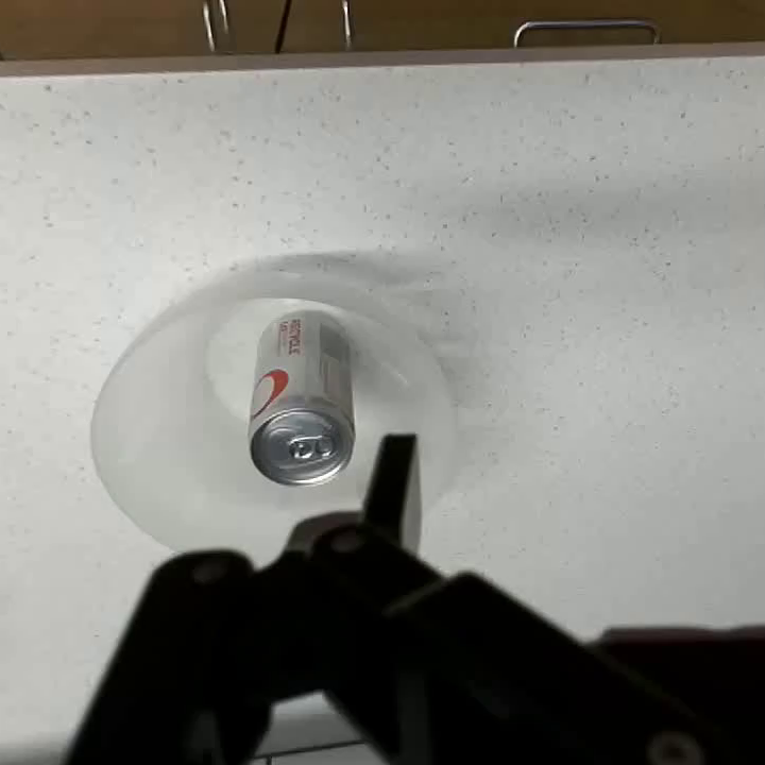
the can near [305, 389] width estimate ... 2.1 in
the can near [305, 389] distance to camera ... 16.2 in
